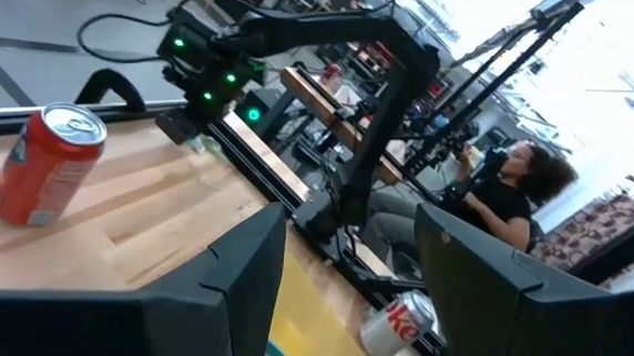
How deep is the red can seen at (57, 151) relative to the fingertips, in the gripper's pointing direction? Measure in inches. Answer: 8.0 in
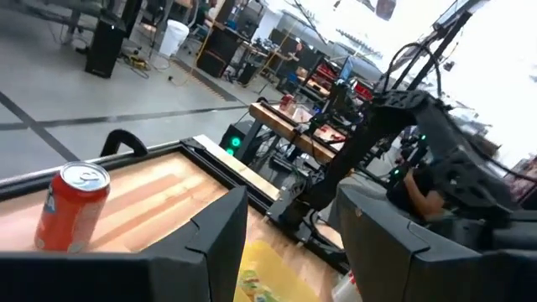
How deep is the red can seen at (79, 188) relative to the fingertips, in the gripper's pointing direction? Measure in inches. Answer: 7.8 in
